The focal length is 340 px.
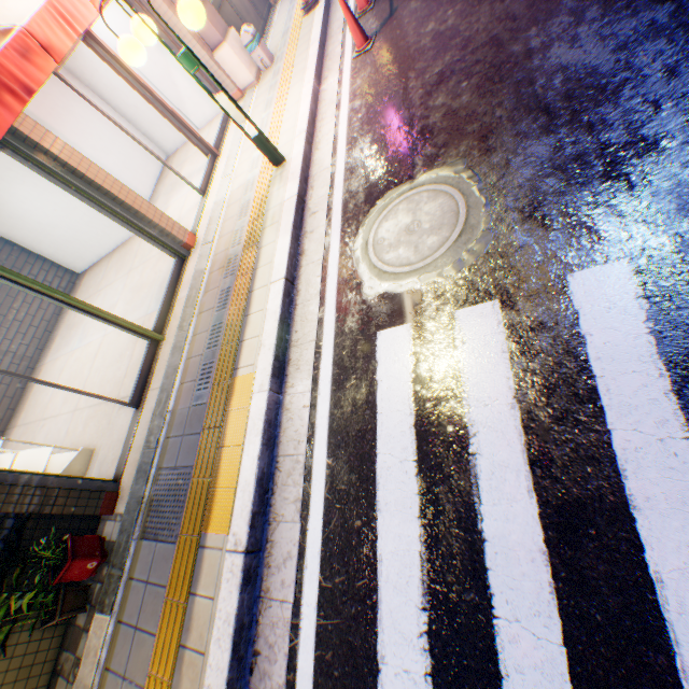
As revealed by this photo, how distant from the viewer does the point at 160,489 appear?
148 inches

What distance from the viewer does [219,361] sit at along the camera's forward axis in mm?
4074

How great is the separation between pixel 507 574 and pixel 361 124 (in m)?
5.28

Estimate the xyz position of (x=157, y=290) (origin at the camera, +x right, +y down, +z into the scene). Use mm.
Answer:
(-3287, -957, 6062)

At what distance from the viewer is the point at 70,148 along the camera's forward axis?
14.6ft

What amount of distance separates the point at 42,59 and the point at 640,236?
5465mm

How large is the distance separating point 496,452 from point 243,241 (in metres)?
4.24

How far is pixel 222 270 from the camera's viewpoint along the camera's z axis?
497 cm

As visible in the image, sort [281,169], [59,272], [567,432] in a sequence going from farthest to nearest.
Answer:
1. [59,272]
2. [281,169]
3. [567,432]

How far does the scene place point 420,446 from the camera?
8.36ft

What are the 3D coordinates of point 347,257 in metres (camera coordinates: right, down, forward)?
(0.03, -0.97, 3.86)

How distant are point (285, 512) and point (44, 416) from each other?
21.7 ft

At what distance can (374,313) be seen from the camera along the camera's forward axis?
130 inches

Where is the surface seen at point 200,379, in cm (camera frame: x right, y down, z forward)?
(-174, 42, 416)

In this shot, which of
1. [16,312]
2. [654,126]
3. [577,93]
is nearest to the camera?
[654,126]

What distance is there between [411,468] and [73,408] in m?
6.37

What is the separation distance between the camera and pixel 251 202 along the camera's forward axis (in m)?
5.31

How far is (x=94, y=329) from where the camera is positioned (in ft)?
23.5

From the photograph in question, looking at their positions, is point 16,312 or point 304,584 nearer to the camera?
point 304,584

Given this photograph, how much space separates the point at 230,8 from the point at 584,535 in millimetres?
10903

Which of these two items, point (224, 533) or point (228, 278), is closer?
point (224, 533)

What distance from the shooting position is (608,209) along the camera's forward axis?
2455 mm

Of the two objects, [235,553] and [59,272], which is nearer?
[235,553]
